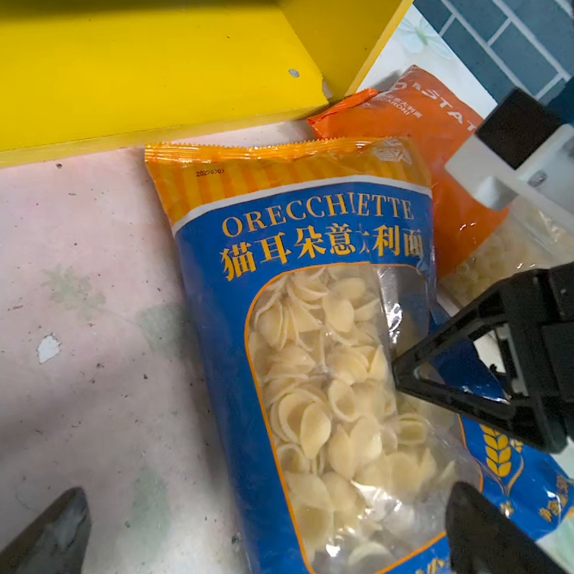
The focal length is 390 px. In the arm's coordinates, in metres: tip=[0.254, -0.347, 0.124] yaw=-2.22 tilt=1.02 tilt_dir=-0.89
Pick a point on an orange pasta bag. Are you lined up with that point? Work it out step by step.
Orange pasta bag: pixel (419, 113)
Where the gripper would land if lowered straight down: (171, 507)
Gap right in the image ≈ 0.158 m
Gap up in the image ≈ 0.253 m
Image right, in the arm's axes = (cos(yaw), sin(yaw)) = (cos(-2.22), sin(-2.22)) = (-0.605, -0.797)
Image up, in the arm's axes = (-sin(yaw), cos(yaw)) = (0.797, -0.605)
Move = gap right × image right + gap up × image up = 0.158 × (-0.605, -0.797) + 0.253 × (0.797, -0.605) = (0.106, -0.279) m
New position = tip + move = (0.254, -0.347) + (0.106, -0.279) = (0.360, -0.626) m
Distance to move = √(0.106² + (-0.279)²) = 0.298 m
Lined up (within 0.02 m)? 0.298 ≥ 0.02, so no
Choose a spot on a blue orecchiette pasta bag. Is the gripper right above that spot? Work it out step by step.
Blue orecchiette pasta bag: pixel (302, 345)
Where the gripper would land if lowered straight down: (171, 507)
Gap right in the image ≈ 0.045 m
Gap up in the image ≈ 0.060 m
Image right, in the arm's axes = (cos(yaw), sin(yaw)) = (cos(-2.22), sin(-2.22)) = (-0.605, -0.797)
Image up, in the arm's axes = (-sin(yaw), cos(yaw)) = (0.797, -0.605)
Move = gap right × image right + gap up × image up = 0.045 × (-0.605, -0.797) + 0.060 × (0.797, -0.605) = (0.021, -0.072) m
New position = tip + move = (0.254, -0.347) + (0.021, -0.072) = (0.275, -0.419) m
Distance to move = √(0.021² + (-0.072)²) = 0.075 m
Lined up (within 0.02 m)? 0.075 ≥ 0.02, so no
